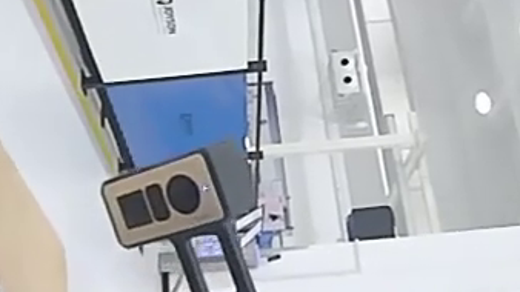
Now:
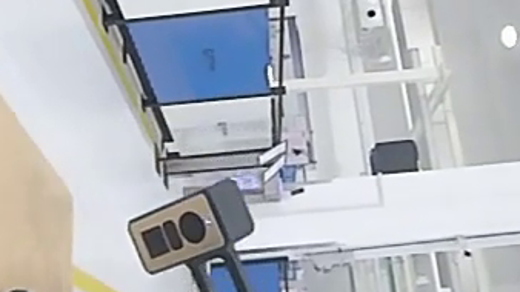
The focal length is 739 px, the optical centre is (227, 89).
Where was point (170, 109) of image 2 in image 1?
hidden
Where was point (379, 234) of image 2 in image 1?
out of view
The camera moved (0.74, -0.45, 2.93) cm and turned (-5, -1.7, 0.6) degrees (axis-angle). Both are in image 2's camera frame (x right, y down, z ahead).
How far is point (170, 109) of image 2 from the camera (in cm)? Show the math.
In image 1: hidden, so can't triangulate
Estimated depth ≈ 577.8 cm
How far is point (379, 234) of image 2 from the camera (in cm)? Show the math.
In image 1: out of view, so can't triangulate
Estimated depth ≈ 608.4 cm
